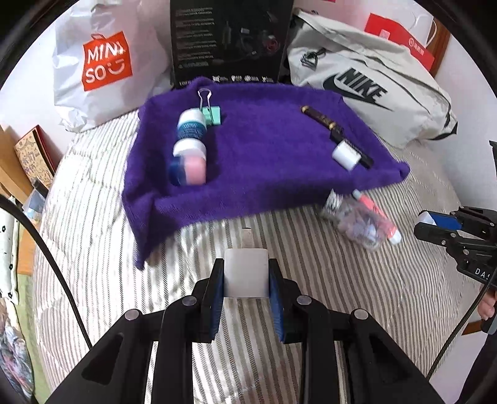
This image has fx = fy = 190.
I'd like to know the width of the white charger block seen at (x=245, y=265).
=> About 2.5 centimetres.
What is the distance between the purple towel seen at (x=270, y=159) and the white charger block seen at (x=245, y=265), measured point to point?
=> About 15.5 centimetres.
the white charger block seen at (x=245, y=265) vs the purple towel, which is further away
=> The purple towel.
